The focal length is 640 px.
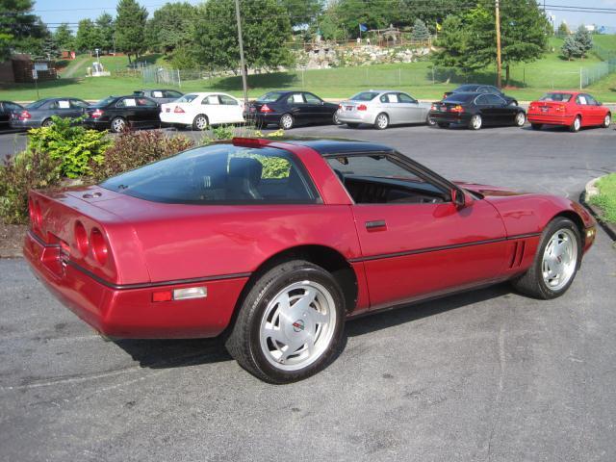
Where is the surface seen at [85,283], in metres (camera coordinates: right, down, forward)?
(-1.21, 0.29, 3.50)

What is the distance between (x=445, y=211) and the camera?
462 centimetres

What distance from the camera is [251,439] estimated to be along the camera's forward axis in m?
3.26

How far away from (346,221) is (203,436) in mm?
1567

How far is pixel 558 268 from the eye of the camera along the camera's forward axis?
18.1 ft

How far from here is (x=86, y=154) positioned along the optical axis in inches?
384

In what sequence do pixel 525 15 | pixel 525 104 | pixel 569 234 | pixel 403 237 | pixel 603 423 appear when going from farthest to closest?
1. pixel 525 15
2. pixel 525 104
3. pixel 569 234
4. pixel 403 237
5. pixel 603 423

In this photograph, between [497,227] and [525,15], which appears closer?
[497,227]

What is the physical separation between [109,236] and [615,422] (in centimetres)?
286

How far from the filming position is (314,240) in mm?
3898

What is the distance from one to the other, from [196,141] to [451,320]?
824 cm

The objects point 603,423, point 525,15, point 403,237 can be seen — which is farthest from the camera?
point 525,15

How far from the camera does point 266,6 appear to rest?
204 feet

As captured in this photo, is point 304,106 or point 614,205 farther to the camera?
point 304,106

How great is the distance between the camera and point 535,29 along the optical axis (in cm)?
5594

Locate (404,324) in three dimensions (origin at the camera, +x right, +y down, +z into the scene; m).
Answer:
(0.74, 0.72, 4.94)

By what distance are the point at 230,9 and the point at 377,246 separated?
60.8 m

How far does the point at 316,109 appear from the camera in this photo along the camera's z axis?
26.8 m

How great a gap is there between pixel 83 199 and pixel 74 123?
6.98 metres

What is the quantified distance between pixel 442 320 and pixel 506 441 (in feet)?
5.88

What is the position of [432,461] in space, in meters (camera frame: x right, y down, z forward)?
(0.60, 1.10, 3.08)

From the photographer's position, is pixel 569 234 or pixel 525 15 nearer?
pixel 569 234

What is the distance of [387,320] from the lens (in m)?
5.02
